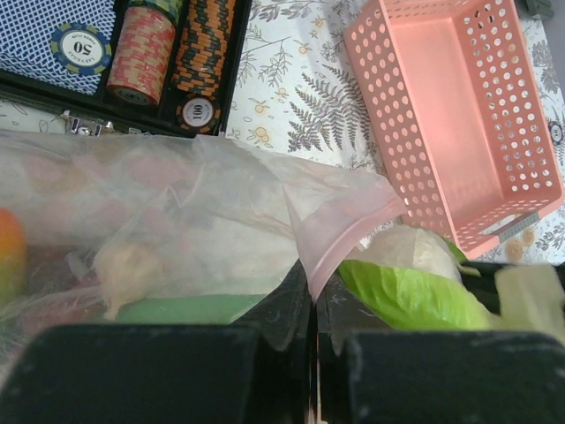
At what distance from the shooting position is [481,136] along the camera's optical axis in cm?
51.0

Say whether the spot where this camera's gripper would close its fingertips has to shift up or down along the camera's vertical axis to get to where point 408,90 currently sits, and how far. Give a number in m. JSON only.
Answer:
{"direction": "up", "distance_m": 0.139}

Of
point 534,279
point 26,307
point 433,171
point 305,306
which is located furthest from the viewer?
point 433,171

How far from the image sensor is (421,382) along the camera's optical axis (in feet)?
0.10

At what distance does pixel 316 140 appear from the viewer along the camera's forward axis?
0.41 m

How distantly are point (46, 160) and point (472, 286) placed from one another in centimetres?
31.7

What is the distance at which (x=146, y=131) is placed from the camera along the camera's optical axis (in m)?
0.32

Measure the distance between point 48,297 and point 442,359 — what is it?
31.7 cm

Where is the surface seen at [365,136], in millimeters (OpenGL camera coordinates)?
(97, 88, -438)

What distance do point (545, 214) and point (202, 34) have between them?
1.407 ft

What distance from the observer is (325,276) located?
11.4 centimetres

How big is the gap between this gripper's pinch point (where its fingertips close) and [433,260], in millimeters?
50

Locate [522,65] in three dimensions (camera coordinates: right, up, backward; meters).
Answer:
(0.300, 0.184, -0.447)

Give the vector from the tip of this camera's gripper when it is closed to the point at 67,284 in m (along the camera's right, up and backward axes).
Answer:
(-0.169, -0.033, -0.142)

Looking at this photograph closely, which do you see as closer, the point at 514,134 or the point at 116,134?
the point at 116,134

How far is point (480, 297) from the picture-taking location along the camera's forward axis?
0.523 feet

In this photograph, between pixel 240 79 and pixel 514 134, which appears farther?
pixel 514 134

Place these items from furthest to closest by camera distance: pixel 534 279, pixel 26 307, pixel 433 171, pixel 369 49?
pixel 369 49
pixel 433 171
pixel 26 307
pixel 534 279

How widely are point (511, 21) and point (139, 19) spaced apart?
0.43 metres

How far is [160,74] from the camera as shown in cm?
31.9

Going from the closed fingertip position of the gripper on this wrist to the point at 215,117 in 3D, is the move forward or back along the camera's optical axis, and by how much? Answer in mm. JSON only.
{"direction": "forward", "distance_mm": 194}

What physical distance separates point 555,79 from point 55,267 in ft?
2.44

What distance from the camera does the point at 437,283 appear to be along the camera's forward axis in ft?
0.41

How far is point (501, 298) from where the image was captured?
0.15 meters

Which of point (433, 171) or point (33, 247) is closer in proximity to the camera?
point (33, 247)

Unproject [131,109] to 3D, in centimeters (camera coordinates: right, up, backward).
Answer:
(-12.3, 8.4, -32.7)

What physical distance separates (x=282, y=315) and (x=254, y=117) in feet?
1.07
